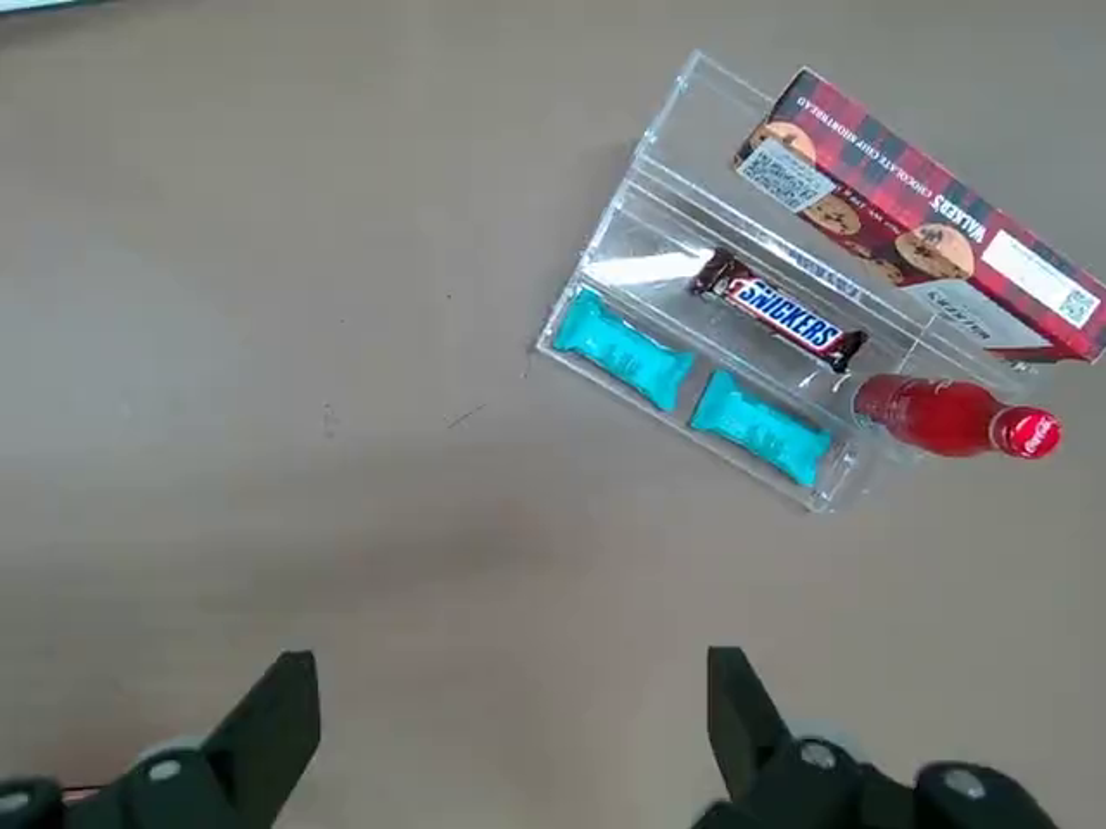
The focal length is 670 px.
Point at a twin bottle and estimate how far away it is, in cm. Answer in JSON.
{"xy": [959, 420], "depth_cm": 41.7}
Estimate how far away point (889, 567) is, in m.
0.645
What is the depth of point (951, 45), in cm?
59.4
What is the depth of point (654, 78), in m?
0.600
